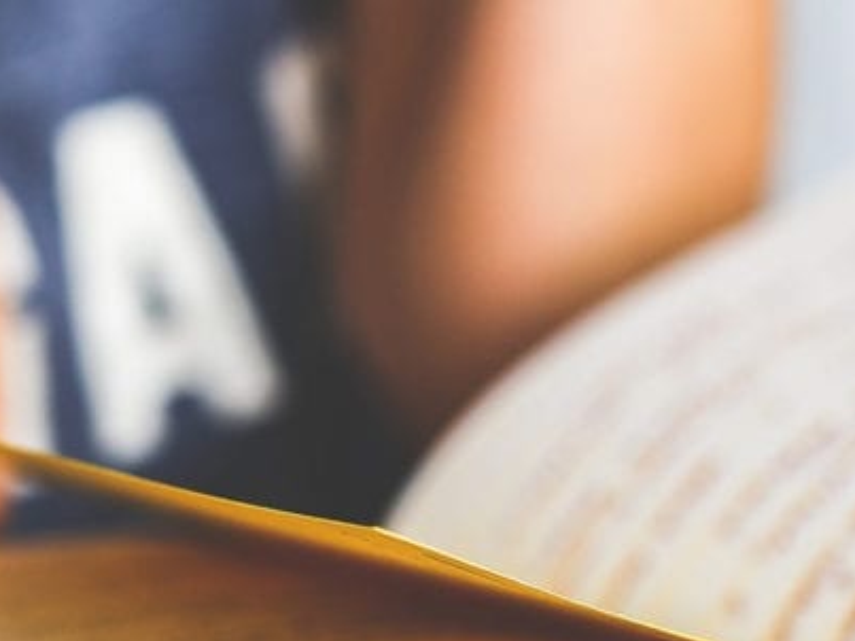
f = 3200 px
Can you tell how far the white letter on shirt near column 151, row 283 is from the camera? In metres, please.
Looks like 0.652 metres.
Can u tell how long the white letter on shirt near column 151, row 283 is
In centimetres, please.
It measures roughly 6.8 centimetres.
